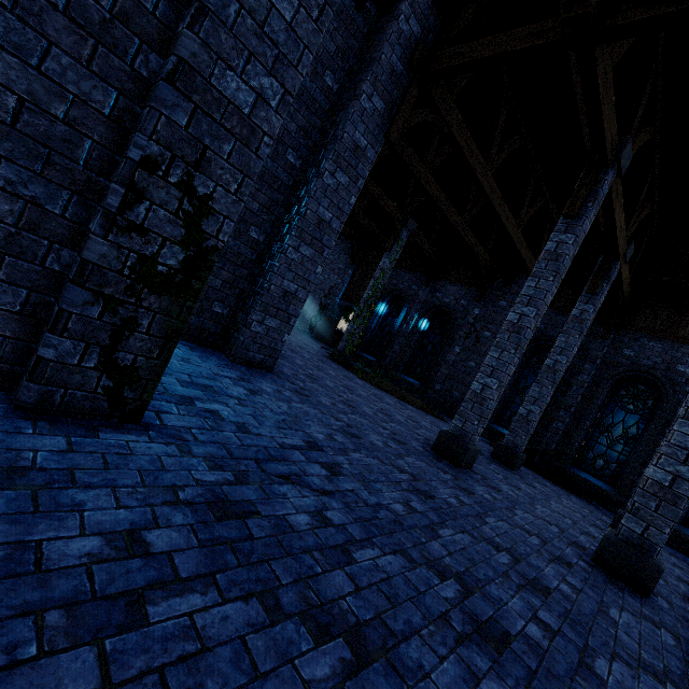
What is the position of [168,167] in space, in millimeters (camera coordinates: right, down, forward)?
(-1248, -1256, 2443)

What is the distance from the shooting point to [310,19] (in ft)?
8.85

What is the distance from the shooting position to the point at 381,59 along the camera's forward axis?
6270mm

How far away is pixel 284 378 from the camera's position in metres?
7.30

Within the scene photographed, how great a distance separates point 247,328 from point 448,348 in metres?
11.9

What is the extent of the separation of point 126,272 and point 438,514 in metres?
4.14

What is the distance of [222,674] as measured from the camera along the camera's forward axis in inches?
57.0

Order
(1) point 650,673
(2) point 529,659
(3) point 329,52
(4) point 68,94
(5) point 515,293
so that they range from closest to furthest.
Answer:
(4) point 68,94 → (2) point 529,659 → (1) point 650,673 → (3) point 329,52 → (5) point 515,293

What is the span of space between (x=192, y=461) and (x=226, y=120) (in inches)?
105

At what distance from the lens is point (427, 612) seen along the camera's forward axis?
242cm

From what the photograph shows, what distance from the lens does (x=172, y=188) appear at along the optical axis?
2506 mm

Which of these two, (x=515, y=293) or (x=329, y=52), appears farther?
(x=515, y=293)

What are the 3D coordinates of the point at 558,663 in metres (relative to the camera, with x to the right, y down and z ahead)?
(1.59, 2.37, 2.56)

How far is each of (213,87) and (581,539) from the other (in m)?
8.37

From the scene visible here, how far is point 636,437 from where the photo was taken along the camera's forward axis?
37.7 feet

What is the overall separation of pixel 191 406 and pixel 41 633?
2677 millimetres

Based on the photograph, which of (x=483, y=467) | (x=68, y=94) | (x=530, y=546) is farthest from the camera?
(x=483, y=467)

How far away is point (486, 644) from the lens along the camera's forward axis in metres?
2.39

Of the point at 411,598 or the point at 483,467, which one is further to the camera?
the point at 483,467

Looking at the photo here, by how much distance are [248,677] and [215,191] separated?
9.70ft

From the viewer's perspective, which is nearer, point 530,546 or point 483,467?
point 530,546

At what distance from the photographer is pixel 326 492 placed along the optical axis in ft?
11.4

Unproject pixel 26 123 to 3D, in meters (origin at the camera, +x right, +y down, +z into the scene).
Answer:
(-1.97, -1.37, 2.14)
